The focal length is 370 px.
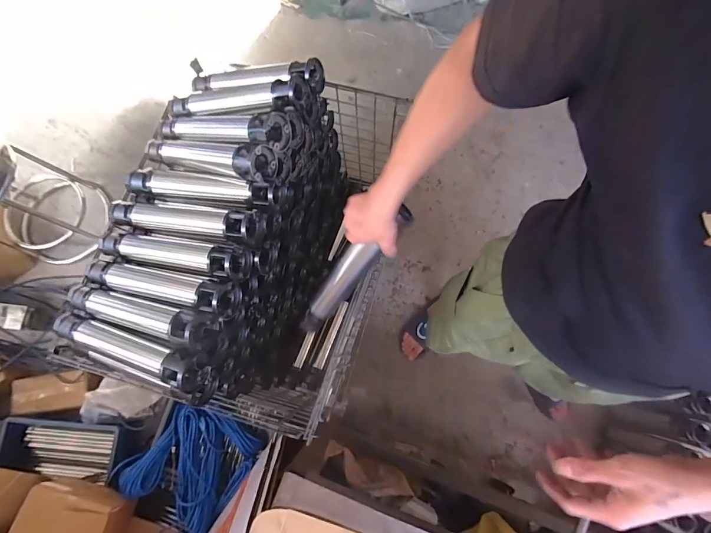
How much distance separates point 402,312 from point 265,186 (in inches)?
34.70

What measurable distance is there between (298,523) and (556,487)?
0.45 m

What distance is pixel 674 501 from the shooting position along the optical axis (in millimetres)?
352

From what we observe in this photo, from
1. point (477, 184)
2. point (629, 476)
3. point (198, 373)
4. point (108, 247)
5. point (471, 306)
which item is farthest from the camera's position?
point (477, 184)

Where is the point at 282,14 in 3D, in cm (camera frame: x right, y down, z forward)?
(-37.1, -128.6, 187.1)

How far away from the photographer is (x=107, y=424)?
1.30 meters

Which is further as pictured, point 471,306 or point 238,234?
point 238,234

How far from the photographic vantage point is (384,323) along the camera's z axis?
144.6 centimetres

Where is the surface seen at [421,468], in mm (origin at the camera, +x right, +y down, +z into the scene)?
(215, 653, 1186)

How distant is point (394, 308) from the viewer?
147.3 cm

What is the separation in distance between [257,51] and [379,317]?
4.824 feet

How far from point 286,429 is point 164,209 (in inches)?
21.38

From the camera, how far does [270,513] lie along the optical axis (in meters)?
0.65

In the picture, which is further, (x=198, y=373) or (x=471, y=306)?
(x=198, y=373)

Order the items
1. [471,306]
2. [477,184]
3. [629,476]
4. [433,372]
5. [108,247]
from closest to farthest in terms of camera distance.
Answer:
[629,476] < [471,306] < [108,247] < [433,372] < [477,184]

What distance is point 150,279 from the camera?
764 millimetres

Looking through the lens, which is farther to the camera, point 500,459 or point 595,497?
point 500,459

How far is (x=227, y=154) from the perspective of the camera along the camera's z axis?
758 millimetres

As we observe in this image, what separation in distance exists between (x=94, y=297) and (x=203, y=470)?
0.72 metres

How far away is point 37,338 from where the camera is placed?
1477mm

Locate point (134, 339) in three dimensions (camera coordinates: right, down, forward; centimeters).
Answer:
(-43.8, 14.5, 72.8)

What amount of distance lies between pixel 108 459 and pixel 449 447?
124.0cm

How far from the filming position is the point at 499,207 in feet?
5.20
